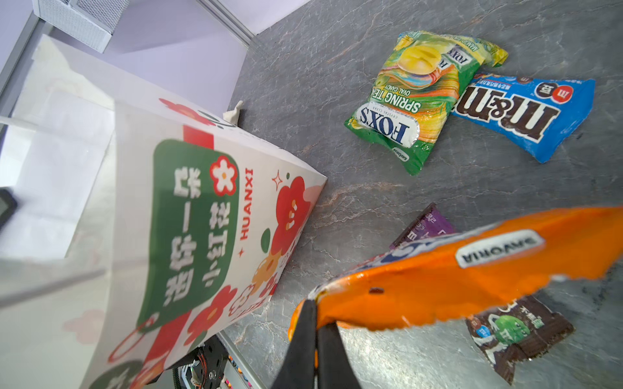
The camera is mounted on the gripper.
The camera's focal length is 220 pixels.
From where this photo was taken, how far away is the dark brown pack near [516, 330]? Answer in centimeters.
Around 15.5 cm.

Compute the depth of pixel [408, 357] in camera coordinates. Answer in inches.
About 8.3 in.

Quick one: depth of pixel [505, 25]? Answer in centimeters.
It's roughly 23.6 cm from the lens.

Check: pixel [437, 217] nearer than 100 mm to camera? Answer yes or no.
No

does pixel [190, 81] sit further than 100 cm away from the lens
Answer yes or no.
No

